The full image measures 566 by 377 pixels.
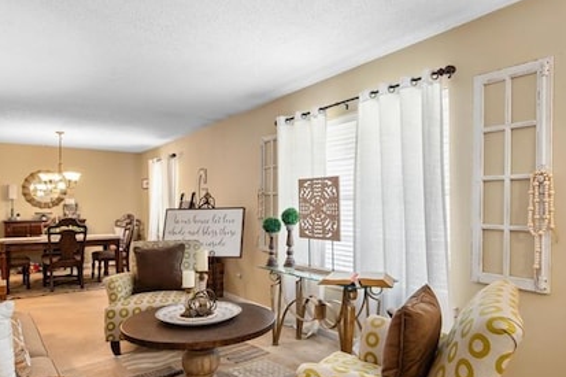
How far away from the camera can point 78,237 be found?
273 inches

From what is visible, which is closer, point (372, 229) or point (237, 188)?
point (372, 229)

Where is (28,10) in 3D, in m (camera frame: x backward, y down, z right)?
(-2.62, -1.09, -1.57)

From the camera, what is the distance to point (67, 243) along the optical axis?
5.85 m

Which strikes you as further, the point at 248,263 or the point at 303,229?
the point at 248,263

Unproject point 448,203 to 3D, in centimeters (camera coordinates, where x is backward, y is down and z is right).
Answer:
(-278, 11, 114)

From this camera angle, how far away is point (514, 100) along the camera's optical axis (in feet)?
7.96

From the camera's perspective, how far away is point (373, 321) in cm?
210

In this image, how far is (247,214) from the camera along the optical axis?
5041mm

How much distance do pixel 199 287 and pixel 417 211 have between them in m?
1.67

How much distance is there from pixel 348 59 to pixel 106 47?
6.24 feet

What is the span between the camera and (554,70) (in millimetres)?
2252

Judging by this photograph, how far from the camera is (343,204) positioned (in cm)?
363

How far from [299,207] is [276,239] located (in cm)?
53

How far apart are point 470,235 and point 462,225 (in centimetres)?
9

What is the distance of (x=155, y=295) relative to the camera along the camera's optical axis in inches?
138

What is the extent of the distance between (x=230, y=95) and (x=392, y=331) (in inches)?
137

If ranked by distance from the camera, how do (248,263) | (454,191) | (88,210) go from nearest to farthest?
(454,191) → (248,263) → (88,210)

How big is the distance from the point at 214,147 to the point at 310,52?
2.84 m

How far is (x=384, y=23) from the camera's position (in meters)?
2.79

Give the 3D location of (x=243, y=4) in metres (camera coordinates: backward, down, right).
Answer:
(-2.54, -1.10, -0.24)

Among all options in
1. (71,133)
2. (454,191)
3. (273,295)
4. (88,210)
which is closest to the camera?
(454,191)

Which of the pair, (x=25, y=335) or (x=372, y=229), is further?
(x=372, y=229)
